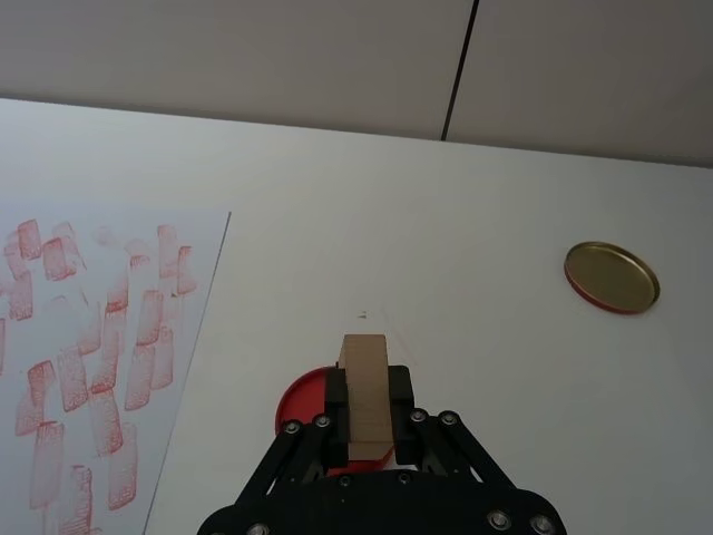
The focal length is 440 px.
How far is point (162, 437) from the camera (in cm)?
22.7
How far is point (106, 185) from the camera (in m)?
0.34
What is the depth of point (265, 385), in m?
0.25
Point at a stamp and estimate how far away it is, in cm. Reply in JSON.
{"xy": [365, 394], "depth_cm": 16.0}
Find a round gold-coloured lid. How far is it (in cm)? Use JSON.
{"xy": [611, 276], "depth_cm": 32.2}
